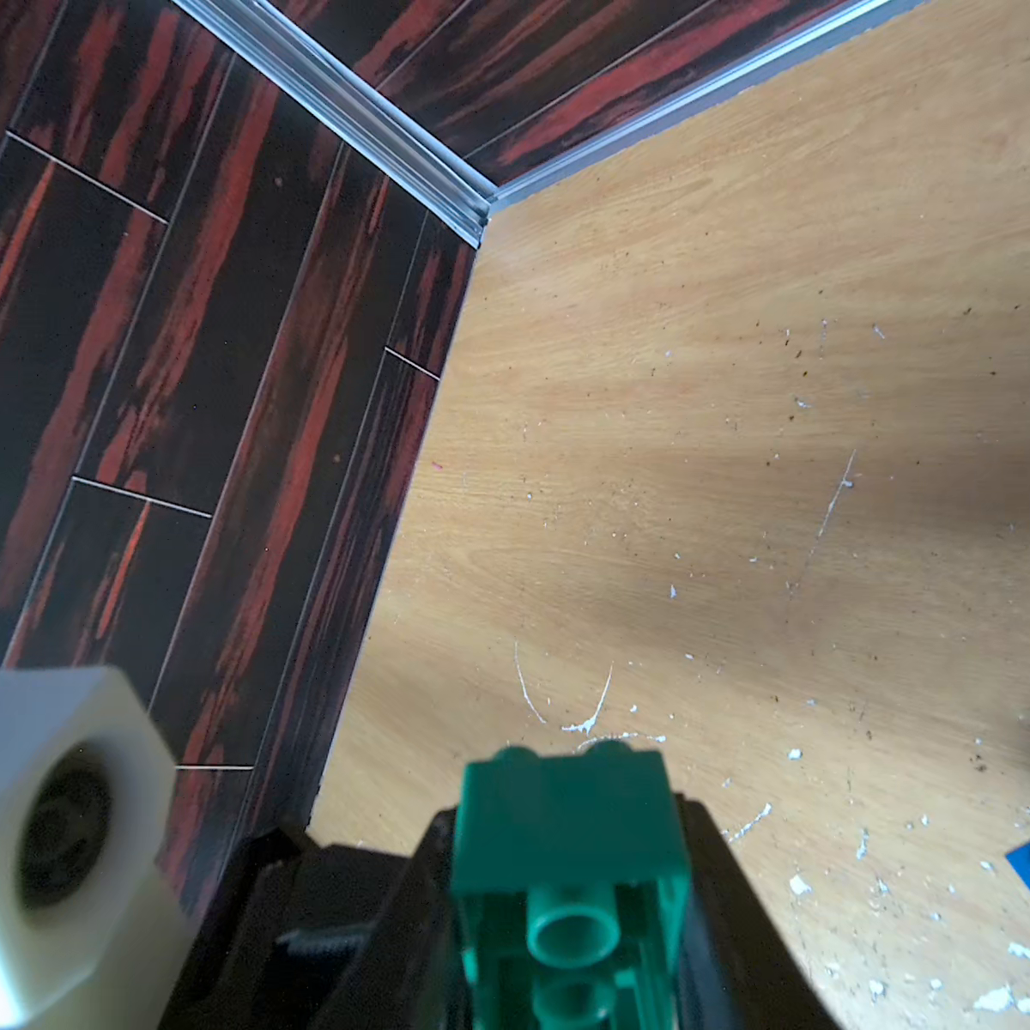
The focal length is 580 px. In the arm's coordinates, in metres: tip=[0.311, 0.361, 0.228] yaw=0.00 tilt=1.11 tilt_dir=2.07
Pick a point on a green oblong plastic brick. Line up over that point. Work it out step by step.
Green oblong plastic brick: at (571, 856)
Going straight down, the gripper lands at: (921, 824)
Gap right in the image ≈ 0.016 m, ignoring height (the point only appears left of the landing spot because of the viewpoint)
Gap up in the image ≈ -0.001 m
Image right, in the arm's axes = (cos(yaw), sin(yaw)) = (cos(0.00), sin(0.00)) = (1.000, 0.000)
Image up, in the arm's axes = (-sin(yaw), cos(yaw)) = (0.000, 1.000)
Move = gap right * image right + gap up * image up = 0.016 * (1.000, 0.000) + (-0.001) * (0.000, 1.000) = (0.016, -0.001) m
Goal = tip + move = (0.311, 0.361) + (0.016, -0.001) = (0.327, 0.360) m
Distance to move = sqrt(0.016^2 + (-0.001)^2) = 0.016 m
Lined up already (within 0.02 m)? 0.016 < 0.02, so yes
